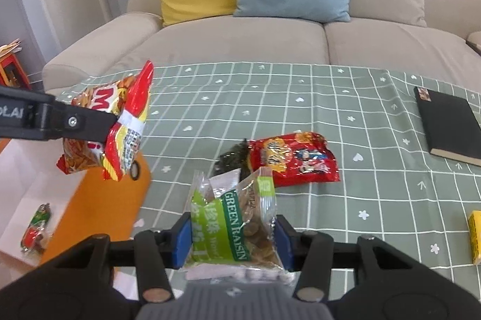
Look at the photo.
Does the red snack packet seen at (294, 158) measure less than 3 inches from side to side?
No
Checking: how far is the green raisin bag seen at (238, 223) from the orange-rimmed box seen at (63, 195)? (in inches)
Approx. 15.1 inches
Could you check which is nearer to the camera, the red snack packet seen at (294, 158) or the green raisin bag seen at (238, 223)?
The green raisin bag
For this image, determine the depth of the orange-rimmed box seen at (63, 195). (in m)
Approx. 0.379 metres
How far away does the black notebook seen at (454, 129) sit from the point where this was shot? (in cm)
Approx. 34.8 centimetres
